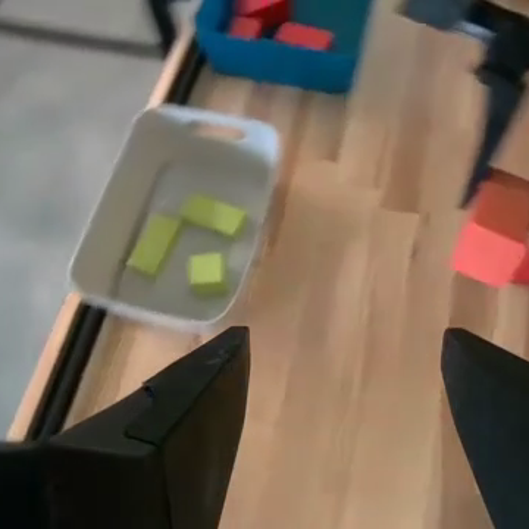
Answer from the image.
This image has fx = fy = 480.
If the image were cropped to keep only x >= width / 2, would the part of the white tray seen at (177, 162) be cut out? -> yes
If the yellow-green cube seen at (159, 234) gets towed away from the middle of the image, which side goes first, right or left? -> left
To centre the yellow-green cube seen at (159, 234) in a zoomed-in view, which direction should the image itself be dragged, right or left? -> right
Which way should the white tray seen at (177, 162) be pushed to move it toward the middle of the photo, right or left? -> right
